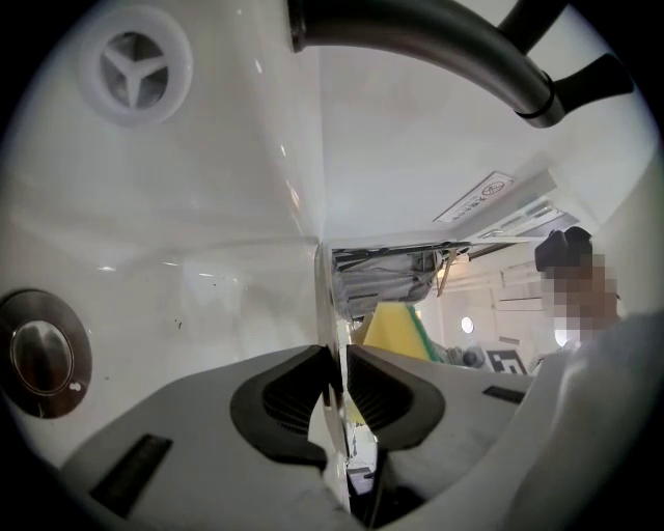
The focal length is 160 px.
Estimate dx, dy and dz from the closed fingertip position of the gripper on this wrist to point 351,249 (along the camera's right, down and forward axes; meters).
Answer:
(0.056, -0.105, 0.449)

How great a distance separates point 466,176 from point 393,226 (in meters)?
0.227

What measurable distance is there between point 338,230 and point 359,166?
210 mm

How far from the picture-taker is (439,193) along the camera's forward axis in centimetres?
29.3

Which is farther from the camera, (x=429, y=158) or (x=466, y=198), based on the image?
(x=466, y=198)

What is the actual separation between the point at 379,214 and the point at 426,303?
5.436 meters

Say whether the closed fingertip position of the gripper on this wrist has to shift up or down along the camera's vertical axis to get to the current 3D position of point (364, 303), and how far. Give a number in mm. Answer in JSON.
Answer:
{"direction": "down", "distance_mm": 162}

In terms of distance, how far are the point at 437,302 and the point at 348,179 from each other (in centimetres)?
566.0

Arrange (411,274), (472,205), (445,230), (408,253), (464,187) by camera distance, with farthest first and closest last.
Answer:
(411,274)
(408,253)
(445,230)
(472,205)
(464,187)

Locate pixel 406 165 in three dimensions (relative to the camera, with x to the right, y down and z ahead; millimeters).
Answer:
(118, -160, 215)

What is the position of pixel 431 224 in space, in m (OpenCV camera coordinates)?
(0.310, -0.125, 0.442)

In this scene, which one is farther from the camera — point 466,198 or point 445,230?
point 445,230

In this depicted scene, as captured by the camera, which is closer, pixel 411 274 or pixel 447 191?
pixel 447 191

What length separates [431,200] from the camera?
1.049 ft

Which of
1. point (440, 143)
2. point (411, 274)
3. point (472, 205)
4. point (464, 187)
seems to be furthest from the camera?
point (411, 274)

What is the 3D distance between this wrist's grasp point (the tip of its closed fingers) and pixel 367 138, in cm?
21.8

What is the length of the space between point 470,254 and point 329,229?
4551 mm

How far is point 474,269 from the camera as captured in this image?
3.230m

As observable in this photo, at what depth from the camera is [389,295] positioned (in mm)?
828

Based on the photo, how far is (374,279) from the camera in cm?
80.8

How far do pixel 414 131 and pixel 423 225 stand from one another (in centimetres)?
35.0

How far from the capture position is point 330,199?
28.2 cm

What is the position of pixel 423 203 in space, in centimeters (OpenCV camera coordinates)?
(21.6, -14.3, 32.9)

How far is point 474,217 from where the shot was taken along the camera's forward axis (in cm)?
41.5

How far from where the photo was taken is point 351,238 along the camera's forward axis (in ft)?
1.530

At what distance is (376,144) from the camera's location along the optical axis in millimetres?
172
